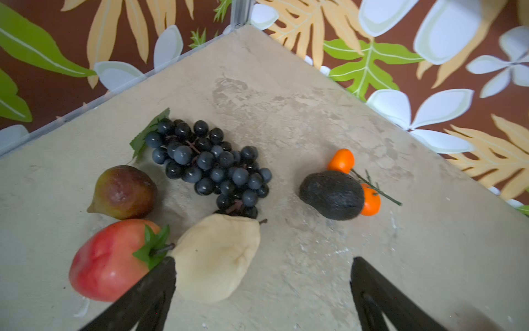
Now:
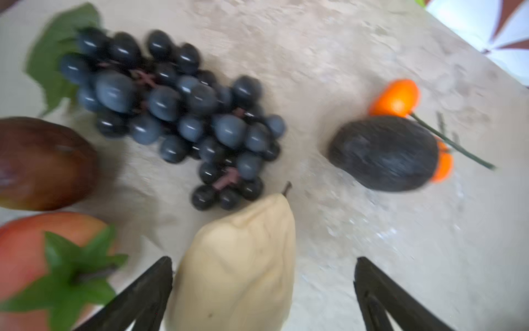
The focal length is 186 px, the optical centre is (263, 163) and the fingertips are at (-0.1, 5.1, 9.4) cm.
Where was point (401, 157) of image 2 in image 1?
[339, 195]
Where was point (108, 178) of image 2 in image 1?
[158, 204]
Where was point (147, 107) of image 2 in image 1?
[195, 162]
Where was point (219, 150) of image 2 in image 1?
[232, 188]
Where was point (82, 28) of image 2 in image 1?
[161, 119]
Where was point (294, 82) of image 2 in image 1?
[278, 147]
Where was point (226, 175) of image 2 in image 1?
[234, 204]
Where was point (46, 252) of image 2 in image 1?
[145, 234]
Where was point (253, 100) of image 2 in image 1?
[253, 159]
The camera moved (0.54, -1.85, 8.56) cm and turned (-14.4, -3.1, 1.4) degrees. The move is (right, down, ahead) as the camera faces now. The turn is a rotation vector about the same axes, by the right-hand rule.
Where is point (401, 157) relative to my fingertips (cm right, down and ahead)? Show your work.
In image 1: (339, 195)
Lens distortion: small
Corrected for the turn = (339, 195) rotated by (14.4, 3.1, -1.4) degrees = (350, 146)
Parallax in x = 350 - 401 = -51 px
Pixels from centre = 350 - 263 = 87 px
Depth = (focal length * move right - pixels from centre * move ahead) / parallax = (186 * 0.54 - 87 * 8.56) / (-51) = (100.44 - 744.72) / (-51) = -644.28 / (-51) = 12.6 cm
Right of the camera = (x - centre x) * depth / focal length = (401 - 263) * 12.6 / 186 = 9.3 cm
Down from the camera = (y - centre y) * depth / focal length = (157 - 163) * 12.6 / 186 = -0.4 cm
From the fingertips = (right, down, depth) - fingertips = (9.3, -0.4, 12.6) - (-0.1, 5.1, 9.4) = (9.4, -5.5, 3.2) cm
If I closed now, would that point be between the fingertips? no
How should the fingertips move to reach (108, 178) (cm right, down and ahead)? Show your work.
In image 1: (158, 204)
Lens distortion: small
Corrected for the turn = (158, 204) rotated by (14.4, 3.1, -1.4) degrees = (174, 158)
Parallax in x = 174 - 108 = 66 px
Pixels from centre = 174 - 263 = -89 px
Depth = (focal length * move right - pixels from centre * move ahead) / parallax = (186 * 0.54 - (-89) * 8.56) / 66 = (100.44 - (-761.84)) / 66 = 862.28 / 66 = 13.1 cm
Right of the camera = (x - centre x) * depth / focal length = (108 - 263) * 13.1 / 186 = -10.9 cm
Down from the camera = (y - centre y) * depth / focal length = (178 - 163) * 13.1 / 186 = 1.1 cm
From the fingertips = (right, down, depth) - fingertips = (-10.9, 1.1, 13.1) - (-0.1, 5.1, 9.4) = (-10.8, -4.0, 3.7) cm
If I closed now, would that point be between the fingertips? no
